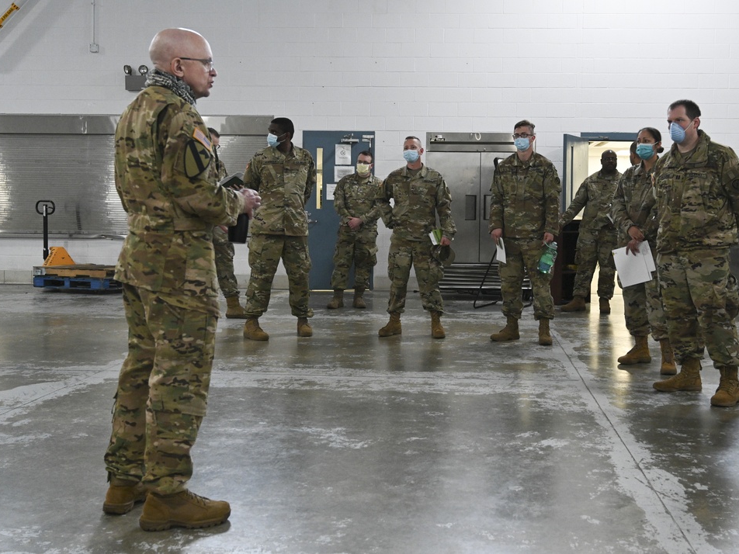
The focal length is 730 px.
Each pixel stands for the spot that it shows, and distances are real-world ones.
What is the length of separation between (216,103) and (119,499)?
832 cm

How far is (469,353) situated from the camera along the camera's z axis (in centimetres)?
548

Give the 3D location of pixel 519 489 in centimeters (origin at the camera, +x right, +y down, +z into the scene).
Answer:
(55, 77, 267)

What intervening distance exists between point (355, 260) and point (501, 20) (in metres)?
3.86

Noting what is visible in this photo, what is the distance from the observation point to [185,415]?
2287 mm

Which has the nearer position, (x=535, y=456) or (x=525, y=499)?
(x=525, y=499)

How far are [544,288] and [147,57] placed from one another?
22.5ft

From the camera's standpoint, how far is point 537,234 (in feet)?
19.0

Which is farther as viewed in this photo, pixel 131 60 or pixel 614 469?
pixel 131 60

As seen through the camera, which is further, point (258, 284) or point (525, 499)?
point (258, 284)

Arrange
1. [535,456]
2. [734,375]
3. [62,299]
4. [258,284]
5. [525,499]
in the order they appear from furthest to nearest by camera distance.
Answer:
[62,299]
[258,284]
[734,375]
[535,456]
[525,499]

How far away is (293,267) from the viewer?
5900mm

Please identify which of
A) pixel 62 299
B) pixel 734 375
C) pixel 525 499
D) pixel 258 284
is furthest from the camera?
pixel 62 299

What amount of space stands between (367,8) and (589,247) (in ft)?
14.6

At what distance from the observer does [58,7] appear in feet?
33.3

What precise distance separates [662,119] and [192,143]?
8.72 meters

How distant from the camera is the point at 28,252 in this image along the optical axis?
10.4m

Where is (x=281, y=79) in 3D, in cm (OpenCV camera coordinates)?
(-120, -269, 999)

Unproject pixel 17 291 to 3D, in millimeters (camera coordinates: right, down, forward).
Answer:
(-4576, 187, 9509)

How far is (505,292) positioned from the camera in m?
5.95

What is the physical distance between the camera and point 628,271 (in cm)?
479

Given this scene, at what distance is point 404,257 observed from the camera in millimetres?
6149

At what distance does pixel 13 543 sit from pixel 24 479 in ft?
1.89
